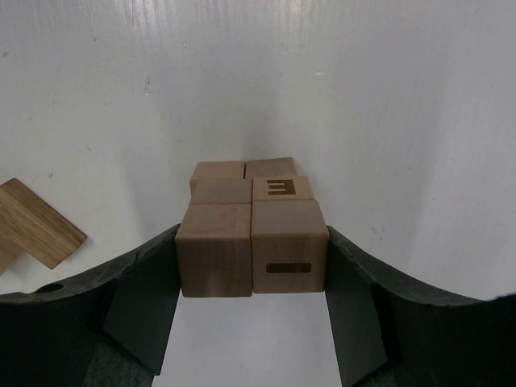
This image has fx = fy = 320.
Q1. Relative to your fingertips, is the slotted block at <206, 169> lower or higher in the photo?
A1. Higher

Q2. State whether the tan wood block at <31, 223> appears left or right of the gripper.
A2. Left

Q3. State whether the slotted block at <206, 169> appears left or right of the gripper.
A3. Left

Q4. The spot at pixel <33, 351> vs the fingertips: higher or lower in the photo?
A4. Lower

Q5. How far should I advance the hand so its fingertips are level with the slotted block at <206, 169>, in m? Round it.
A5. 0.05 m

